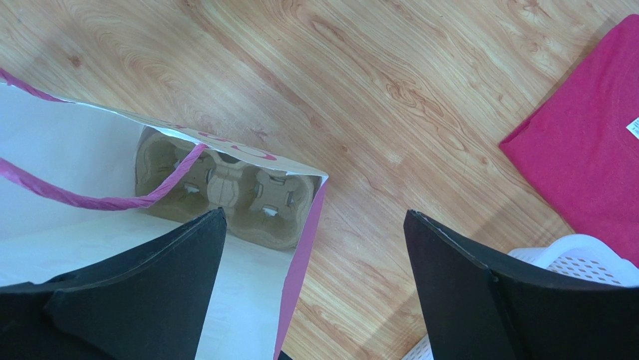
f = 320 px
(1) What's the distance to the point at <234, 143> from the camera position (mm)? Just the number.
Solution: 415
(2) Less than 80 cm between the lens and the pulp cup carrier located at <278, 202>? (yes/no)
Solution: Yes.
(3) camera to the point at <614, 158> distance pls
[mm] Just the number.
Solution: 394
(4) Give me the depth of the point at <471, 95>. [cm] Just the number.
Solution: 41.6
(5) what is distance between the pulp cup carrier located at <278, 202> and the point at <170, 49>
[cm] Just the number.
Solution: 24.7
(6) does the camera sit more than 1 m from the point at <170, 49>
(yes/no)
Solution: No.
